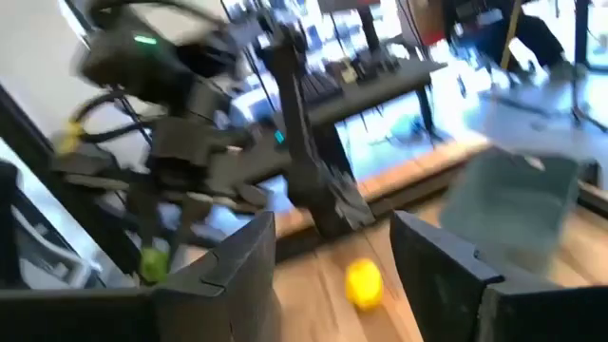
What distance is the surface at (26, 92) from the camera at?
approx. 263.8 centimetres
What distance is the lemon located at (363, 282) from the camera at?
approx. 44.7 centimetres
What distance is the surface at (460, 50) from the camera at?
approx. 289.2 centimetres
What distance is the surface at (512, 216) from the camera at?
approx. 49.8 centimetres
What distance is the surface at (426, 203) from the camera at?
approx. 60.4 centimetres
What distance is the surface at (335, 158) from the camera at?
approx. 89.6 centimetres
